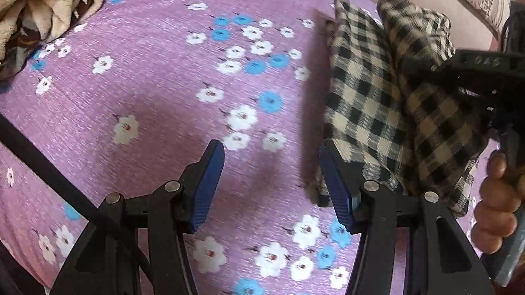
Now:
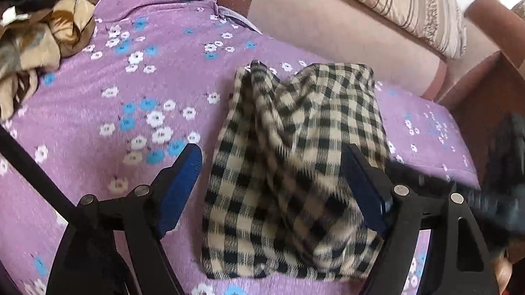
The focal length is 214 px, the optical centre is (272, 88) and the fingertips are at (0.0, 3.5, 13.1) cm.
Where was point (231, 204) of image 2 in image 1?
[351, 111]
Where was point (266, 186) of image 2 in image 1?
[388, 98]
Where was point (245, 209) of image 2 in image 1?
[364, 119]
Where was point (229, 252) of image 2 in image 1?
[354, 161]
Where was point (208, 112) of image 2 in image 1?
[306, 34]
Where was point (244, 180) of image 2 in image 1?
[364, 88]
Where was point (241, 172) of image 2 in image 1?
[362, 78]
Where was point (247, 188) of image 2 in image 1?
[366, 97]
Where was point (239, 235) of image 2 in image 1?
[361, 147]
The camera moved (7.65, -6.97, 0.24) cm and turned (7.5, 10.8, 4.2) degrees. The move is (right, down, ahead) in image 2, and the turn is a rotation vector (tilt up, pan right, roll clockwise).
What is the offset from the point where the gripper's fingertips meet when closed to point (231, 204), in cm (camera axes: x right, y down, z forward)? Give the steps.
In image 1: (351, 111)
Lens distortion: too large to triangulate
Depth by eye: about 17.8 cm
Right of the camera: about -3.8 cm
Down from the camera: about 10.9 cm
From the fingertips = (right, down, depth) - fingertips = (-3.8, 10.9, 17.8) - (0.0, 3.5, 13.1) = (-3.8, 7.4, 4.7) cm
Between the fingers? no
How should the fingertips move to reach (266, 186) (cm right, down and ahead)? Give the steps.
In image 1: (388, 98)
Lens distortion: too large to triangulate
Depth by eye: about 19.7 cm
Right of the camera: about -0.5 cm
Down from the camera: about 9.7 cm
From the fingertips = (right, down, depth) - fingertips = (-0.5, 9.7, 19.7) - (0.0, 3.5, 13.1) = (-0.5, 6.2, 6.6) cm
Between the fingers? no
